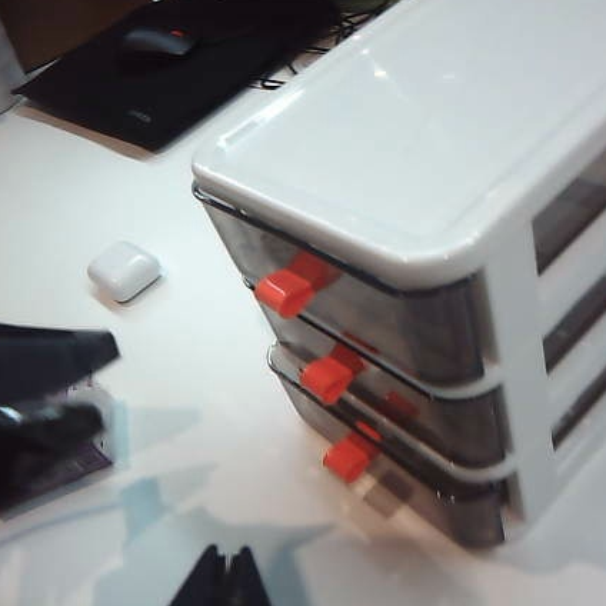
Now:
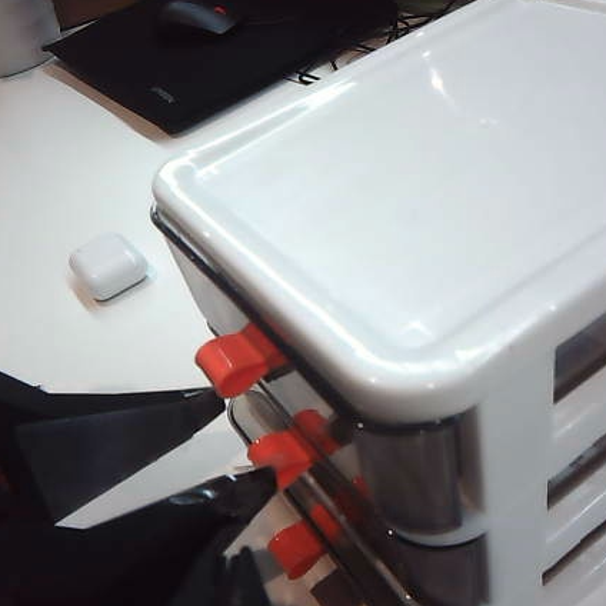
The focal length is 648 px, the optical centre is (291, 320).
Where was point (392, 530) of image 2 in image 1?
[430, 393]
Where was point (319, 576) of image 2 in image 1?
[368, 486]
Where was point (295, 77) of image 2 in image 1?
[257, 84]
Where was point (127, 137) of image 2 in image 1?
[112, 160]
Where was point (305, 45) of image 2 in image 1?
[261, 54]
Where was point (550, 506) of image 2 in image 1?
[548, 371]
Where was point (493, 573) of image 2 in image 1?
[512, 422]
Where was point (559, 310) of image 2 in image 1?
[530, 191]
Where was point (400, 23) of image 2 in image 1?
[345, 22]
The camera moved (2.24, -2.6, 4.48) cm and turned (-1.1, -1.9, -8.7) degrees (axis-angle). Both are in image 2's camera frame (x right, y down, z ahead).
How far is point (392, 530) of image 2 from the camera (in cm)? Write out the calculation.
Same point in image 1: (430, 393)
Lens distortion: small
With the camera's turn undone = (430, 393) rotated by (1.1, 1.9, 8.7) degrees = (440, 403)
Disparity in y = 403 - 530 = -127 px
Pixels from centre = 403 - 320 = 83 px
Depth = (focal length · move down - pixels from centre · move ahead) / disparity = (648 · (-2.6) - 83 · 4.48) / (-127) = (-1684.8 - 371.84) / (-127) = -2056.64 / (-127) = 16.2 cm
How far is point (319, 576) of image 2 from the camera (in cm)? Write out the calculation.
Same point in image 1: (368, 486)
Lens distortion: small
With the camera's turn undone = (368, 486) rotated by (1.1, 1.9, 8.7) degrees = (364, 485)
Disparity in y = 485 - 576 = -91 px
Pixels from centre = 485 - 320 = 165 px
Depth = (focal length · move down - pixels from centre · move ahead) / disparity = (648 · (-2.6) - 165 · 4.48) / (-91) = (-1684.8 - 739.2) / (-91) = -2424 / (-91) = 26.6 cm
